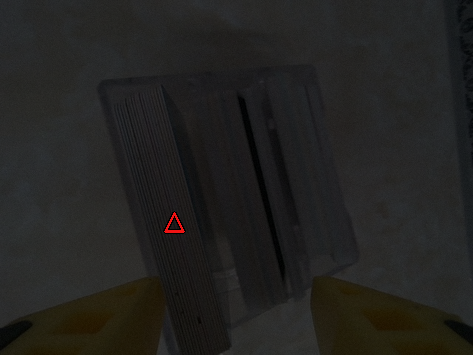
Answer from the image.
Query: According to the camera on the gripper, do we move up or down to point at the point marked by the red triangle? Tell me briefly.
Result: Should be up.
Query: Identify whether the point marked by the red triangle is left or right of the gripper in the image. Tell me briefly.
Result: Should be left.
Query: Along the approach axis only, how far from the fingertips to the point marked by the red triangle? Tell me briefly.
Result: Looks like 0.7 centimetres.
